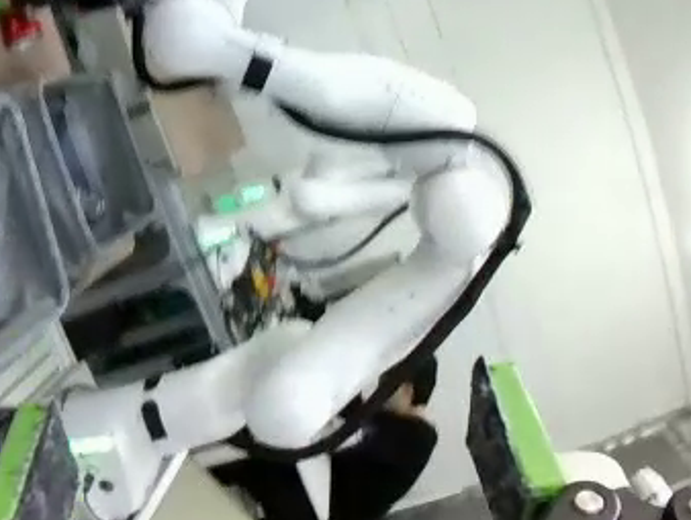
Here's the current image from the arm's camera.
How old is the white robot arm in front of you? I can't tell its age from what I see.
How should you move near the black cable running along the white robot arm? Slowly, without snagging or pulling it.
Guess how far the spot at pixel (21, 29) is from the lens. The spot at pixel (21, 29) sits about 88 cm away.
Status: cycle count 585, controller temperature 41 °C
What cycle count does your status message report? 585 cycles.
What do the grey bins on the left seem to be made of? They seem to be made of plastic.
